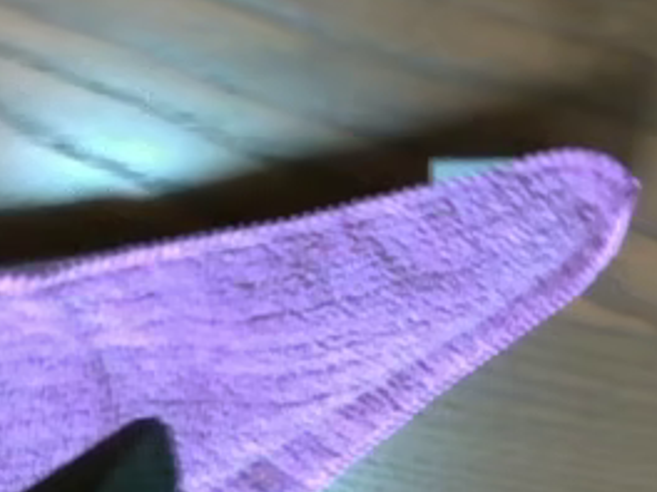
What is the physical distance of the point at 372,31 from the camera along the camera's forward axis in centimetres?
17.9

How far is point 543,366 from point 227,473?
86 mm

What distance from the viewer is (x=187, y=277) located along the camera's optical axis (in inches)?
7.85

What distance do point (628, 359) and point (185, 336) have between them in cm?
11.1

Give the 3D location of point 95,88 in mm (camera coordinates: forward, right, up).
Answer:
(194, -52, 37)

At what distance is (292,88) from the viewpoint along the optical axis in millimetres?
187

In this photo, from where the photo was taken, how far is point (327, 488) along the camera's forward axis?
0.23 metres

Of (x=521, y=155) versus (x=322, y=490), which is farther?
(x=322, y=490)

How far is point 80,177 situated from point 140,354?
0.148 ft

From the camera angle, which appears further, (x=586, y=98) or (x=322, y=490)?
(x=322, y=490)

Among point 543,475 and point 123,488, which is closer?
point 123,488

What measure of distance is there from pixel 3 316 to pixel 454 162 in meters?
0.11

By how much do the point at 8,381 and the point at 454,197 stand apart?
0.12 metres

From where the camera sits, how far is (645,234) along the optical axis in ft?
0.61

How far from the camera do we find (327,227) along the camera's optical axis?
19.2 centimetres

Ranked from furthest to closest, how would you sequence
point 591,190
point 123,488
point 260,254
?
point 260,254
point 591,190
point 123,488

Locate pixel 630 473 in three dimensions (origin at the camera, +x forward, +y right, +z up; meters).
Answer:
(0.214, 0.082, -0.062)

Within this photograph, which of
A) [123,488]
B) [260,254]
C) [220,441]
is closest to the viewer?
[123,488]

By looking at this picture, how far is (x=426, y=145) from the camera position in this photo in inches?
7.35

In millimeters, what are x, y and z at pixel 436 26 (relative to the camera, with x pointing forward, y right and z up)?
(176, 24, 49)

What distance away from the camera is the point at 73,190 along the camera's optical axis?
0.670 feet

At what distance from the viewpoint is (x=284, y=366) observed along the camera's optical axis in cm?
20.6

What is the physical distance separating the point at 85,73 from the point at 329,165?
2.31 inches
